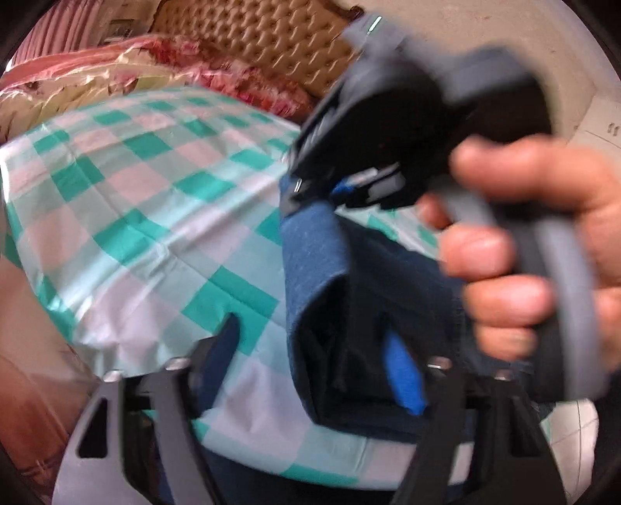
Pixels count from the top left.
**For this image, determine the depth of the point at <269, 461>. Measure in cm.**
11.1 cm.

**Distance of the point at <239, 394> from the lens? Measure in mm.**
137 mm.

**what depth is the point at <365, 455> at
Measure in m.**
0.137 m.

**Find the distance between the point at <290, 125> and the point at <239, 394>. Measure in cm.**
59.0 cm.

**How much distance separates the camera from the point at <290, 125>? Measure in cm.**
54.6 cm.

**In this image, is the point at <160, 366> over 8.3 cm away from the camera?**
Yes.

